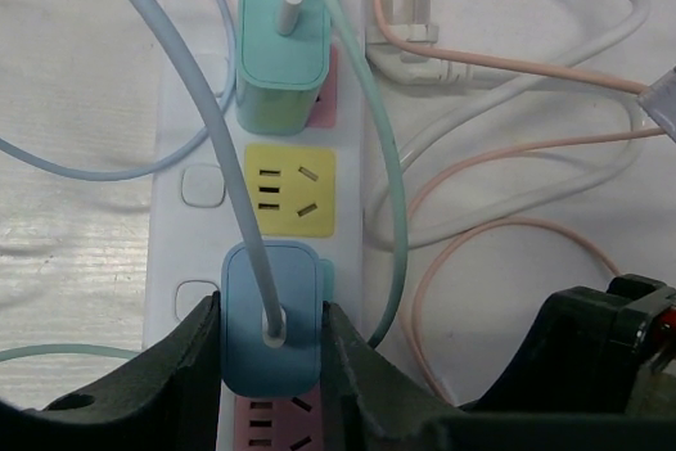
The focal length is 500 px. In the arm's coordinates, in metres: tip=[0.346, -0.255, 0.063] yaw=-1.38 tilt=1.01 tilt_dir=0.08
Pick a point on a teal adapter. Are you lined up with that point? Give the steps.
Teal adapter: pixel (282, 68)
Where the gripper would land, going straight down: (276, 312)
Offset right in the picture ≈ -0.002 m
Offset up in the picture ≈ 0.071 m
Picture right, in the arm's axes = (cos(yaw), sin(yaw)) = (cos(-1.38), sin(-1.38)) = (0.190, -0.982)
Picture up, in the arm's axes = (-sin(yaw), cos(yaw)) = (0.982, 0.190)
Move = offset right × picture right + offset up × picture up = -0.002 × (0.190, -0.982) + 0.071 × (0.982, 0.190) = (0.069, 0.015) m
Goal = tip + move = (0.346, -0.255) + (0.069, 0.015) = (0.415, -0.240) m
Distance to move = √(0.069² + 0.015²) = 0.071 m
Lined up (within 0.02 m)? 0.071 ≥ 0.02, so no
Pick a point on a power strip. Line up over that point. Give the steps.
Power strip: pixel (193, 229)
Where the gripper would land, going straight down: (276, 312)
Offset right in the picture ≈ -0.027 m
Offset up in the picture ≈ 0.030 m
Picture right, in the arm's axes = (cos(yaw), sin(yaw)) = (cos(-1.38), sin(-1.38)) = (0.190, -0.982)
Picture up, in the arm's axes = (-sin(yaw), cos(yaw)) = (0.982, 0.190)
Move = offset right × picture right + offset up × picture up = -0.027 × (0.190, -0.982) + 0.030 × (0.982, 0.190) = (0.024, 0.032) m
Goal = tip + move = (0.346, -0.255) + (0.024, 0.032) = (0.370, -0.223) m
Distance to move = √(0.024² + 0.032²) = 0.040 m
Already lined up (within 0.02 m)? 0.040 ≥ 0.02, so no
